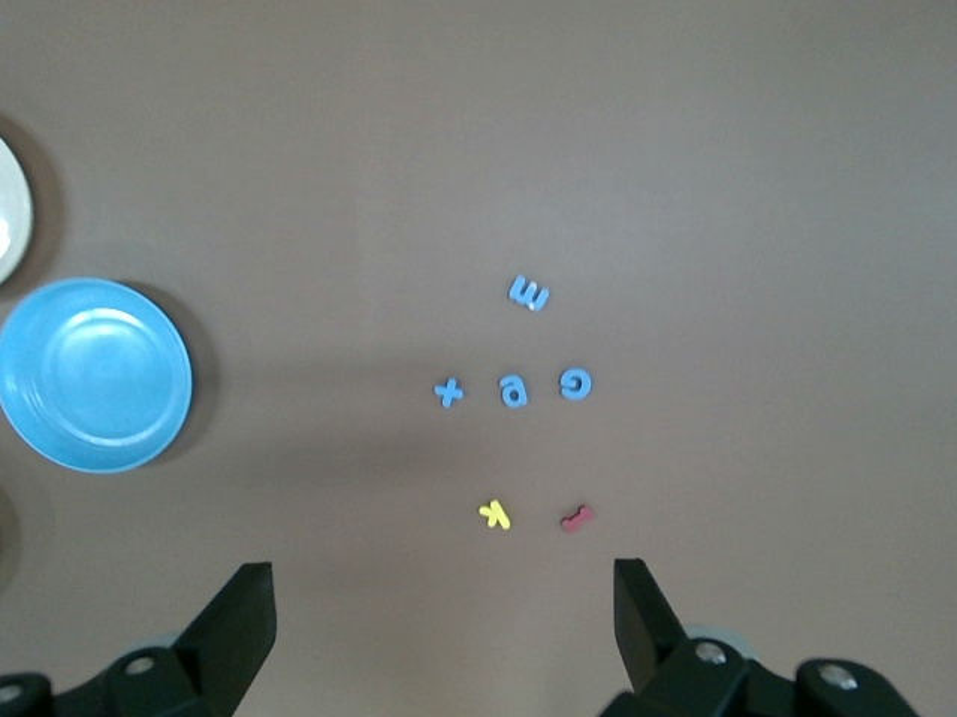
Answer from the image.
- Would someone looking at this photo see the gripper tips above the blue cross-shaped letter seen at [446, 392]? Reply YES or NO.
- NO
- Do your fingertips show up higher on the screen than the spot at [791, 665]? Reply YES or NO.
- YES
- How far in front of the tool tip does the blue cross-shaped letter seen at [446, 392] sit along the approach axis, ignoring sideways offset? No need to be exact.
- About 17 in
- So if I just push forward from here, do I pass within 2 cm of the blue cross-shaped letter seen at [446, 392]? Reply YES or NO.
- NO
